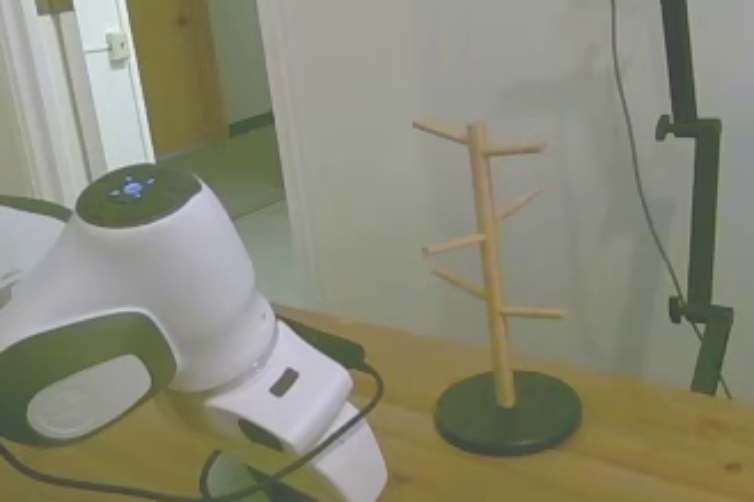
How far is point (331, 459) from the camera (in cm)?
55.8
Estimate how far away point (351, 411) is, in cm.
57.5
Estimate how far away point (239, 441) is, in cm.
63.6
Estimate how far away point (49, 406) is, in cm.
49.4
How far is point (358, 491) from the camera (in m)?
0.577
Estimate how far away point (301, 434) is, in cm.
54.2
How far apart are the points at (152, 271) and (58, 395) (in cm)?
8.5
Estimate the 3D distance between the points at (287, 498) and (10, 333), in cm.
28.1
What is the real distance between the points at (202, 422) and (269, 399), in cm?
5.6
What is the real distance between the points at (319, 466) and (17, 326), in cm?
20.2
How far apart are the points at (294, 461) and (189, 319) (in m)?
0.143
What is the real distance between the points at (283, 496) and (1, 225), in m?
0.294
